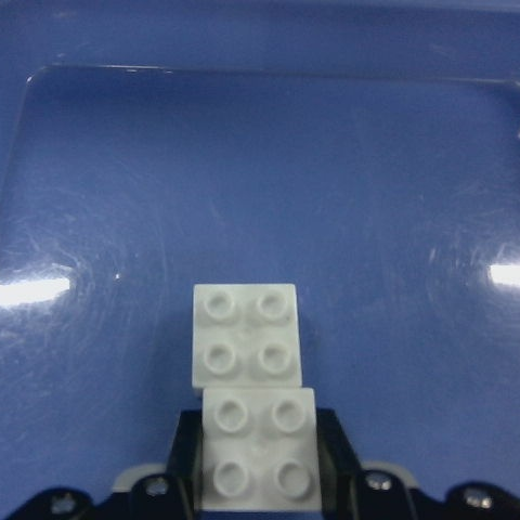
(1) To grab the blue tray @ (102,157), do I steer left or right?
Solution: Left, judging by the image.
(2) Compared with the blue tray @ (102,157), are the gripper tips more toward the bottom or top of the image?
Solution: The gripper tips are closer to the bottom edge than the blue tray @ (102,157).
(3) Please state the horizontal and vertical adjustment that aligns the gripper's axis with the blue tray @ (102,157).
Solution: Shift 5.8 centimeters left and 9.3 centimeters up.
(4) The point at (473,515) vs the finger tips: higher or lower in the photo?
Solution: In the photo, the point at (473,515) appears lower than the finger tips.
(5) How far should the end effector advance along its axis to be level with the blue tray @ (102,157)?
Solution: 4.9 centimeters or so.
